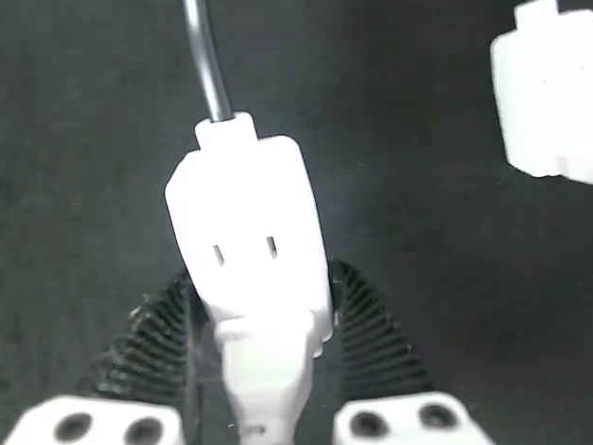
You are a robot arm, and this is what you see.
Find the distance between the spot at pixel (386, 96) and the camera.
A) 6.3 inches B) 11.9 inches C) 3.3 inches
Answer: A)
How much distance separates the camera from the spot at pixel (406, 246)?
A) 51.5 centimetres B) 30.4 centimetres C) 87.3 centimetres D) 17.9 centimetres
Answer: D)
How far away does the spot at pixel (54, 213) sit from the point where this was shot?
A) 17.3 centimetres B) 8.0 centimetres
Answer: A)
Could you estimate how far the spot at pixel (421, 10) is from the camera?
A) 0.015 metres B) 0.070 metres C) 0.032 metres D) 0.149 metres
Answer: D)
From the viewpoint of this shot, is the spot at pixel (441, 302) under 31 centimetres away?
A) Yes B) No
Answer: A)
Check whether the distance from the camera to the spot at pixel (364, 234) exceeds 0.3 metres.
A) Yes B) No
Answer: B)
